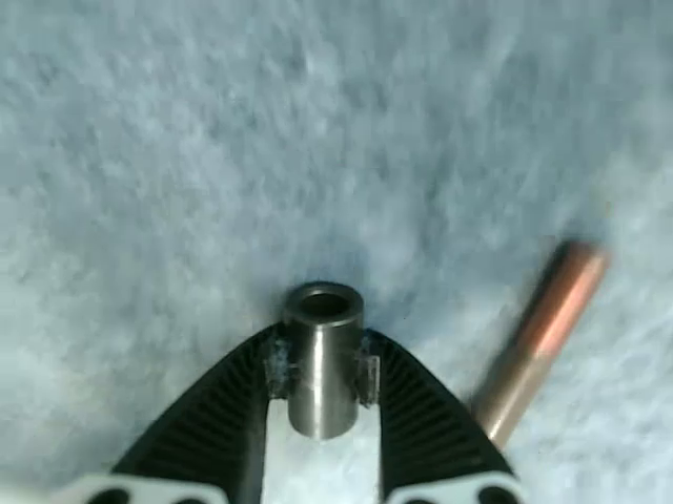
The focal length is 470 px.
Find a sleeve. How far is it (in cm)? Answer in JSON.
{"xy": [324, 368], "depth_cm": 11.2}
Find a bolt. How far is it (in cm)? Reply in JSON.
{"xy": [538, 338], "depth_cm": 12.8}
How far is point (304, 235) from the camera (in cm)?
12.5
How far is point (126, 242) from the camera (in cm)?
12.9
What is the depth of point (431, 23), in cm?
10.2
